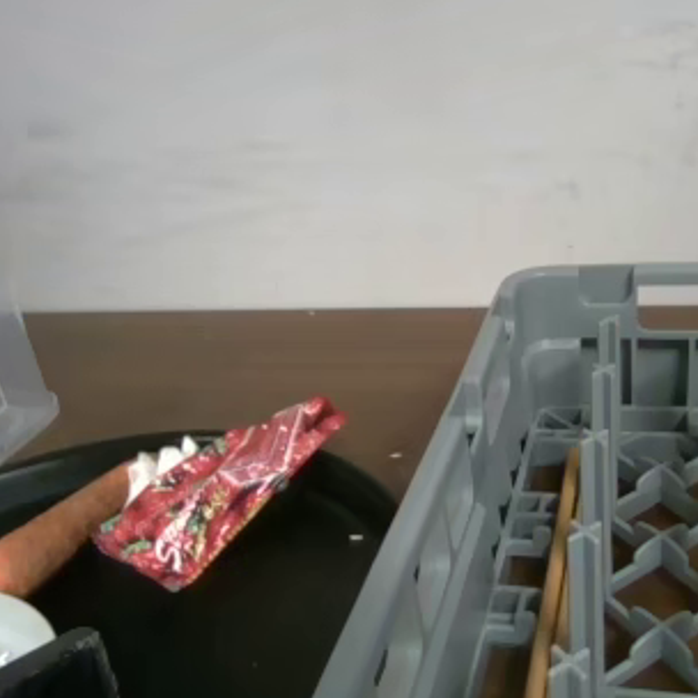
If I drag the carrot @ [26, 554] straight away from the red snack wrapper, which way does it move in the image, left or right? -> Left
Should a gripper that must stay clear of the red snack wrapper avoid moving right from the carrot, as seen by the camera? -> Yes
